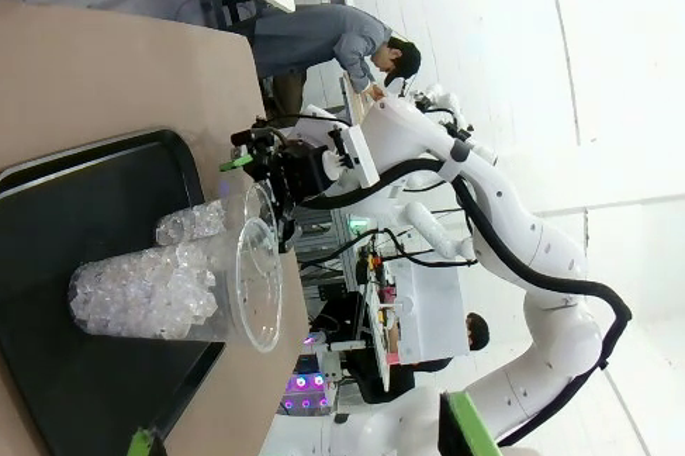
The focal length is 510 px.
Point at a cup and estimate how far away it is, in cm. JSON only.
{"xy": [211, 287], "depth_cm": 32.0}
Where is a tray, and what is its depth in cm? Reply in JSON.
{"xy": [55, 213], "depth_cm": 35.7}
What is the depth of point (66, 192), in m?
0.371
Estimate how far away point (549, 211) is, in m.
3.806
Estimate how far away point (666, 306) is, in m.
3.759
